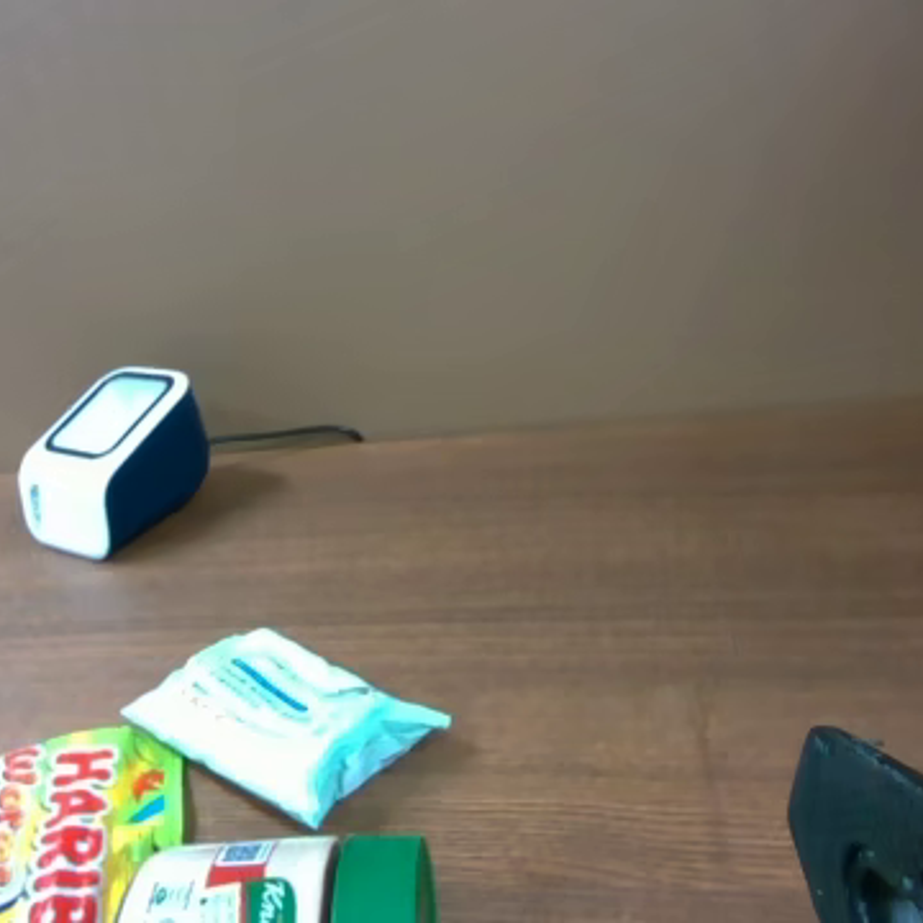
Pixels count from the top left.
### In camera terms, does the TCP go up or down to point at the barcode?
It has to go down to point at the barcode.

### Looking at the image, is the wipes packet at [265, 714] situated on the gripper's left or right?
Left.

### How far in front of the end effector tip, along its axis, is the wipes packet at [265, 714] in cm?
Approximately 19.9 centimetres.

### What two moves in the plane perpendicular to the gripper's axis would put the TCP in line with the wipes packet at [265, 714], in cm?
Aligning the claw with the wipes packet at [265, 714] in the gripper's frame takes 5.4 centimetres left and 16.9 centimetres down.

